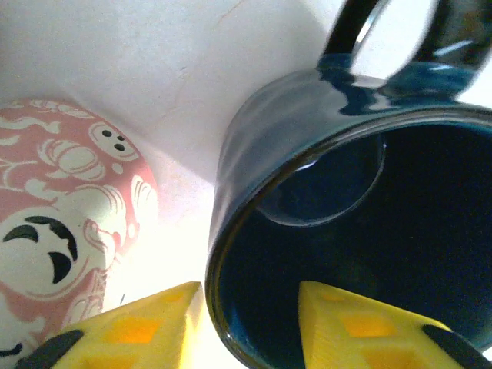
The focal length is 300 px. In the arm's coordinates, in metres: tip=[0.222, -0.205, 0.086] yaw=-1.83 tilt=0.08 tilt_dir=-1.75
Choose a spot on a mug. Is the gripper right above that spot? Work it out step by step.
Mug: pixel (354, 187)
Going straight down, the gripper lands at: (251, 296)
Gap right in the image ≈ 0.054 m
Gap up in the image ≈ 0.008 m
Image right, in the arm's axes = (cos(yaw), sin(yaw)) = (cos(-1.83), sin(-1.83)) = (-0.256, -0.967)
Image up, in the arm's axes = (-sin(yaw), cos(yaw)) = (0.967, -0.256)
Move = gap right * image right + gap up * image up = 0.054 * (-0.256, -0.967) + 0.008 * (0.967, -0.256) = (-0.006, -0.054) m
Target = tip + move = (0.222, -0.205) + (-0.006, -0.054) = (0.216, -0.259) m
Length of the move = sqrt((-0.006)^2 + (-0.054)^2) = 0.054 m
Lined up (within 0.02 m)? 0.054 >= 0.02, so no
